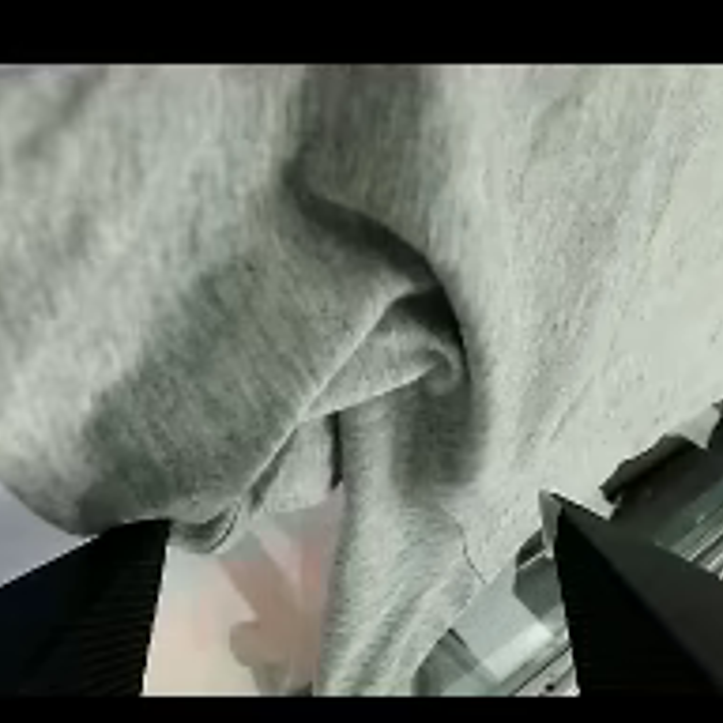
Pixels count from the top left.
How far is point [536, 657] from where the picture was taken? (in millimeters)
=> Approximately 482 mm
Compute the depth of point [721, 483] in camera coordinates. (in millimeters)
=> Approximately 593 mm
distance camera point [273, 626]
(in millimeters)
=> Approximately 315 mm
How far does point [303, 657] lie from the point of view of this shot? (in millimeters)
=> Approximately 343 mm
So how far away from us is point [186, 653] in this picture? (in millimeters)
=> Approximately 284 mm
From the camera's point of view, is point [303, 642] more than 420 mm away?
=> Nope
